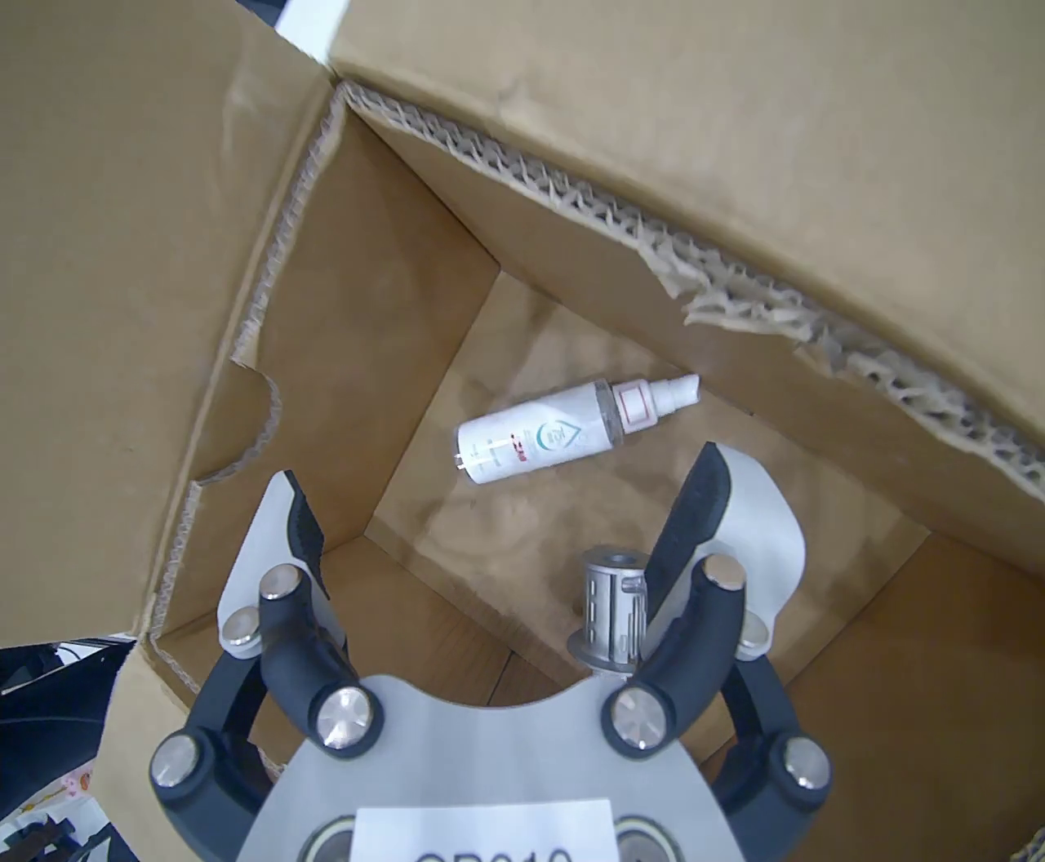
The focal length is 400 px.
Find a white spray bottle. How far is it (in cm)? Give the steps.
Position in the image: (562, 432)
Endpoints: (454, 458), (699, 387)
Span in pixels = √((699 − 454)² + (458 − 387)²) = 255 px
Physical span ≈ 14.0 cm
Distance from the camera = focal length × physical span / span in pixels = 400 × 14.0 / 255 = 22.0 cm
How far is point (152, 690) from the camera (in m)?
0.153
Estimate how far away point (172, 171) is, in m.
0.091
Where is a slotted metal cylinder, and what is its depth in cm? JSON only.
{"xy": [611, 614], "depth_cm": 20.7}
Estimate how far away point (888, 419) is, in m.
0.098
